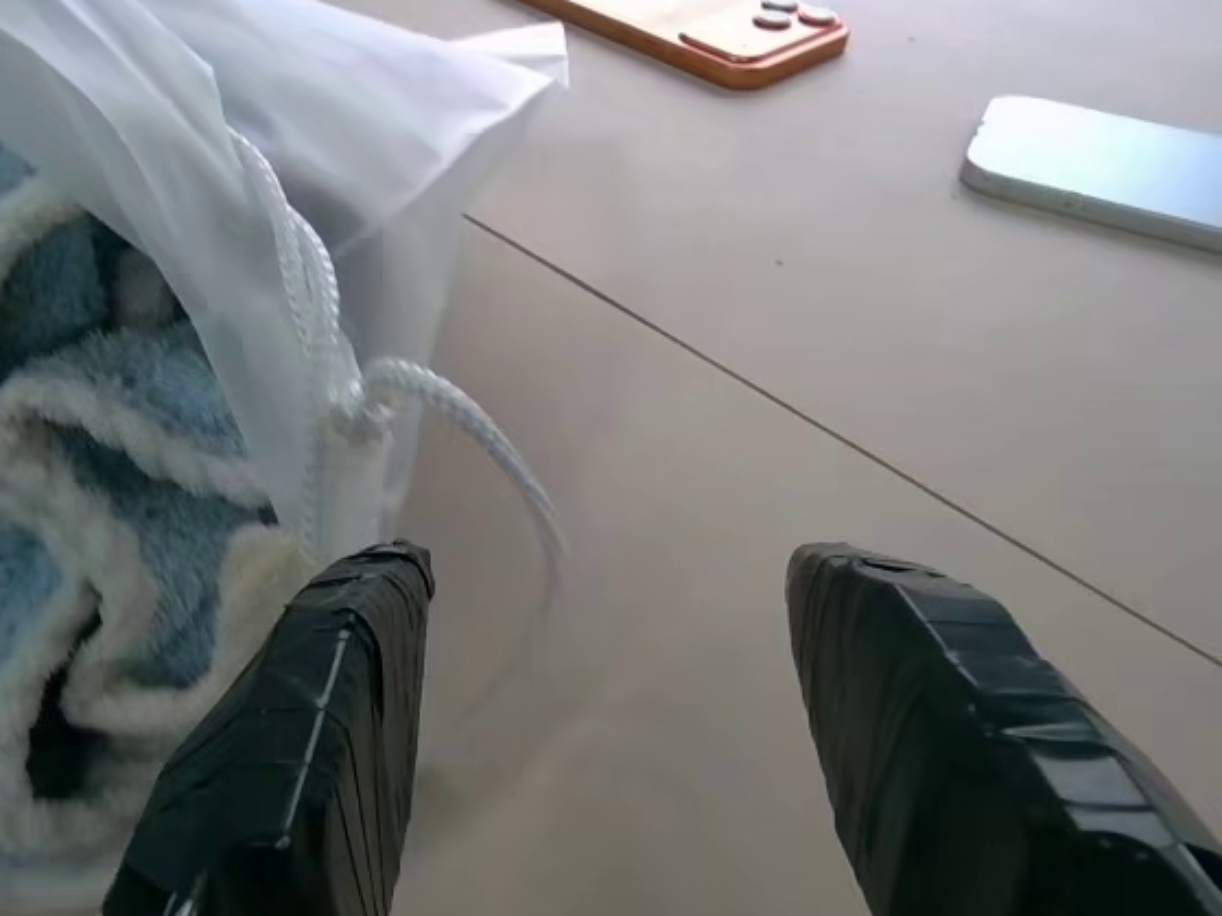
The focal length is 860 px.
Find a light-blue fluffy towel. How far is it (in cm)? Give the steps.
Pixel: (44, 503)
Edge pixels: (66, 204), (66, 855)
Size in the image = 855 - 204 = 651 px
Physical size ≈ 9.1 cm
Distance from the camera = focal length × physical size / size in the image = 860 × 9.1 / 651 = 12.0 cm
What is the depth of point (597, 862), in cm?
12.7
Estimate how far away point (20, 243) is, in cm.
11.3
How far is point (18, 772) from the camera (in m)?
0.113
